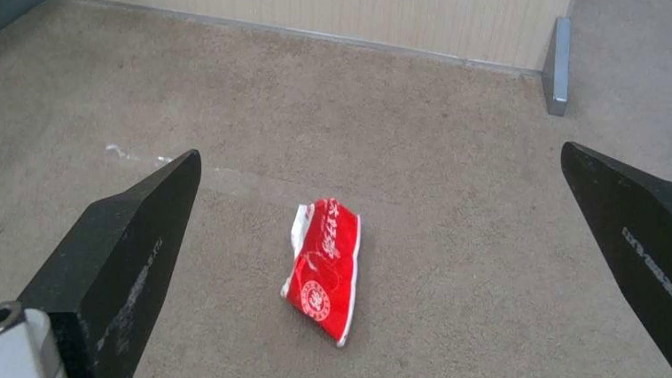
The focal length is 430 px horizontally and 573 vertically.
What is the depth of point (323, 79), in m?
0.913
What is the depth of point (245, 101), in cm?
83.9
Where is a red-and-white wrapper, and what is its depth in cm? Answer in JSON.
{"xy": [317, 288], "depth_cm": 52.9}
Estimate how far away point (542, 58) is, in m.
0.996
